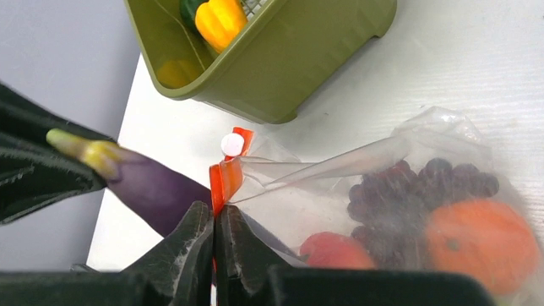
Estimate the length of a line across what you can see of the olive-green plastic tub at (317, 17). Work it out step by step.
Physical size ≈ 27.0 cm
Edge pixels: (140, 44), (362, 44)
Apparent size = 362 − 140 = 222 px
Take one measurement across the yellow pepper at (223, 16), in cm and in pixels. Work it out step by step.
Physical size ≈ 6.9 cm
Edge pixels: (202, 36), (239, 2)
Apparent size = √((239 − 202)² + (36 − 2)²) = 50 px
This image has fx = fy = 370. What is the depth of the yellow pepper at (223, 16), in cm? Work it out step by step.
Distance from the camera = focal length × physical size / apparent size = 370 × 6.9 / 50 = 51.1 cm
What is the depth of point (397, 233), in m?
0.34
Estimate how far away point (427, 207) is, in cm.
33.9
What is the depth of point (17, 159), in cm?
19.3
